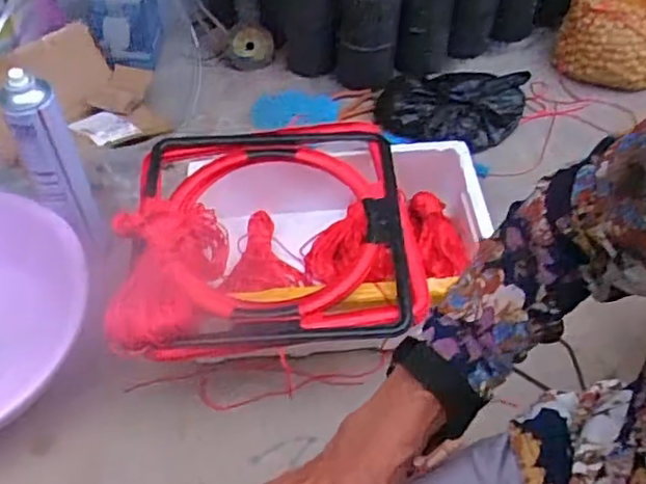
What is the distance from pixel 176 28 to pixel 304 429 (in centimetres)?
87.3

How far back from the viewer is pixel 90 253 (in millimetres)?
897

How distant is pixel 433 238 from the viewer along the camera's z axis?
2.975 feet

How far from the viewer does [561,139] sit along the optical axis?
1.16 metres

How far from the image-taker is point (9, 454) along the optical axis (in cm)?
81.4

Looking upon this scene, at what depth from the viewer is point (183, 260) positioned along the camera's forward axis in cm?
78.4

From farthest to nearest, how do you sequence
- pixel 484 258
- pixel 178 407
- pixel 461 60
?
pixel 461 60 → pixel 178 407 → pixel 484 258

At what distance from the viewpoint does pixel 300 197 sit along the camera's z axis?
1.01 meters

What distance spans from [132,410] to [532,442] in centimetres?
57.9

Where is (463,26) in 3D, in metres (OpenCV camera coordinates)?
(0.272, -0.416, 1.264)

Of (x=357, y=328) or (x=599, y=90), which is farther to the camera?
(x=599, y=90)

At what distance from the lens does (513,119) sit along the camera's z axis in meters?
1.16

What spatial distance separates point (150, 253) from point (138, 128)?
38.5 centimetres

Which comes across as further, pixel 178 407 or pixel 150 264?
pixel 178 407

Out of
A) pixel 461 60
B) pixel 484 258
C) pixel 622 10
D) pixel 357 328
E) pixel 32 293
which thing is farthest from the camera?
pixel 461 60

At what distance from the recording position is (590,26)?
46.52 inches

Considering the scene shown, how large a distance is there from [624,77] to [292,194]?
0.68 m

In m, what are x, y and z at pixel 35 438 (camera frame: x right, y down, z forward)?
(-0.362, 0.248, 0.826)

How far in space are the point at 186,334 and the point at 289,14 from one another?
29.64 inches

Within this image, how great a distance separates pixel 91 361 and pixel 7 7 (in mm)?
683

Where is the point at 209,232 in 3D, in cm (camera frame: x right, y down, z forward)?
(-14.8, -1.3, 85.2)

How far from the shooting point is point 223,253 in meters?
0.86

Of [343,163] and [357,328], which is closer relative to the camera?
[357,328]
